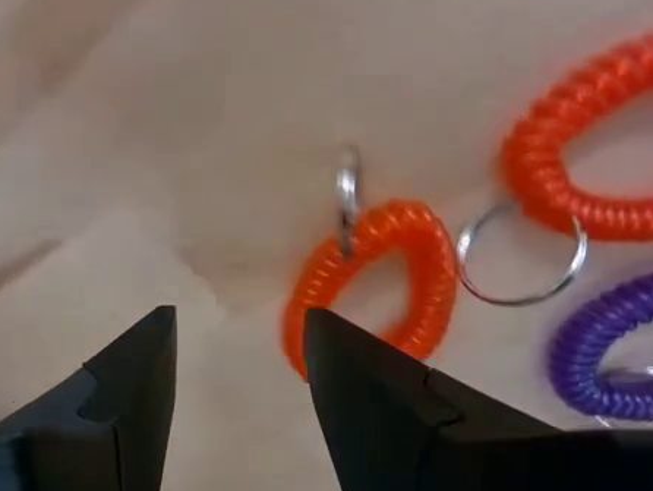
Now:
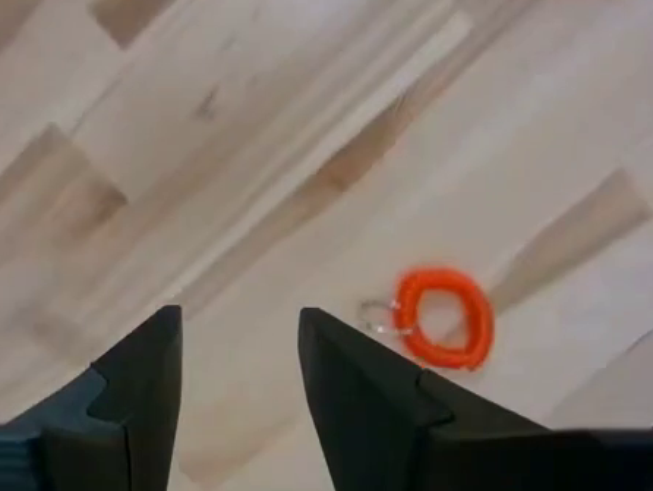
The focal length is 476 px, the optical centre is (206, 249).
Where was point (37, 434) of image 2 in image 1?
on the gripper
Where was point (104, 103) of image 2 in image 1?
out of view
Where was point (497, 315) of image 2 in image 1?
out of view
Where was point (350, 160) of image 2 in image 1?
out of view
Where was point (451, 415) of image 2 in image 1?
on the gripper
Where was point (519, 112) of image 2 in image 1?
out of view
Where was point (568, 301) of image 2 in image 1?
out of view
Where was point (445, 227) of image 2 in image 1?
out of view
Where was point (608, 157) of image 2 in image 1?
out of view
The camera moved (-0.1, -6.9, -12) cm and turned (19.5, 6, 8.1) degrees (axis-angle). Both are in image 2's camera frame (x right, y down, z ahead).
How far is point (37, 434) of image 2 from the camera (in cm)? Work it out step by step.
In image 1: it moves with the camera, so can't triangulate
Depth ≈ 3.4 cm
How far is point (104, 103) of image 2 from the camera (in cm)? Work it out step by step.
In image 1: out of view, so can't triangulate
Depth ≈ 19.3 cm
